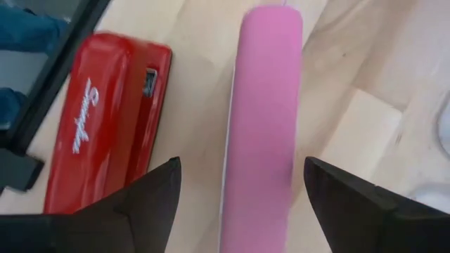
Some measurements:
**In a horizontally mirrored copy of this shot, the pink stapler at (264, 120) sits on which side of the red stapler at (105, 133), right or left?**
Left

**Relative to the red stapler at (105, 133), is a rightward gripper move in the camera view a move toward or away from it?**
Away from

